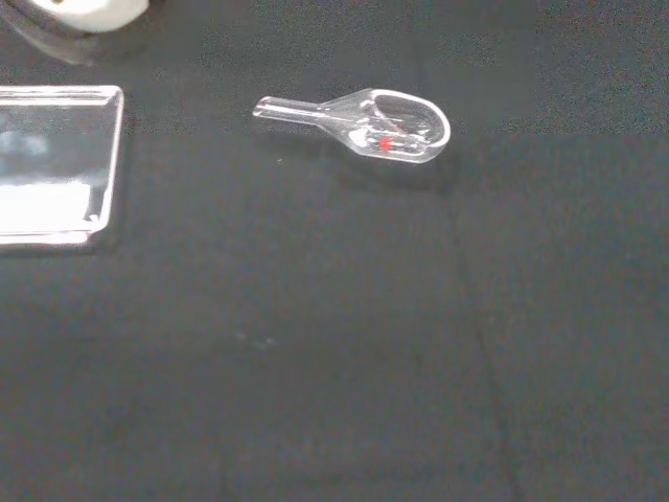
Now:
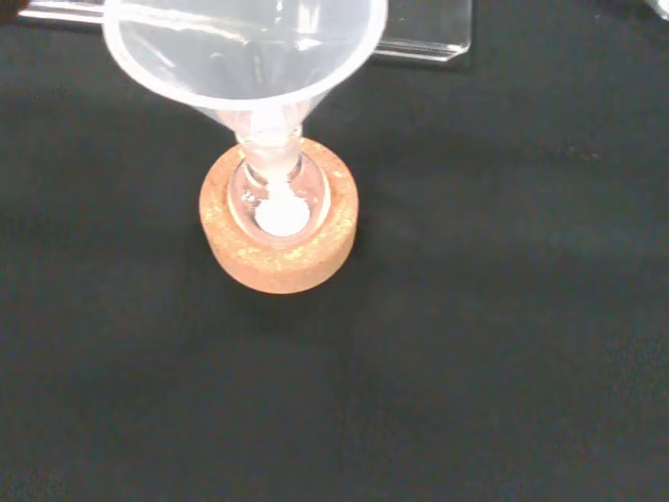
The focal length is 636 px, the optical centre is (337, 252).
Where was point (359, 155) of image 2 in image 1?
out of view
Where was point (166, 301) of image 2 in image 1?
out of view
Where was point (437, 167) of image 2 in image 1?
[51, 397]
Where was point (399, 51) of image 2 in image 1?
[19, 236]
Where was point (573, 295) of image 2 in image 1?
out of view
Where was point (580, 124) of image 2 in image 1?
[254, 304]
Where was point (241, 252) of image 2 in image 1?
out of view
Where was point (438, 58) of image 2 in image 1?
[71, 239]
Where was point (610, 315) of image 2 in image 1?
out of view
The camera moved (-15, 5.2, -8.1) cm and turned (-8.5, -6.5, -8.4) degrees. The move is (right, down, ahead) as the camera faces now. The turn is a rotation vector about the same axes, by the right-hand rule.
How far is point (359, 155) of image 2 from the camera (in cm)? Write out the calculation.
In image 1: out of view, so can't triangulate
Depth by eye ≈ 36.7 cm
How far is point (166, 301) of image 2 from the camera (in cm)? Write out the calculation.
In image 1: out of view, so can't triangulate
Depth by eye ≈ 32.6 cm
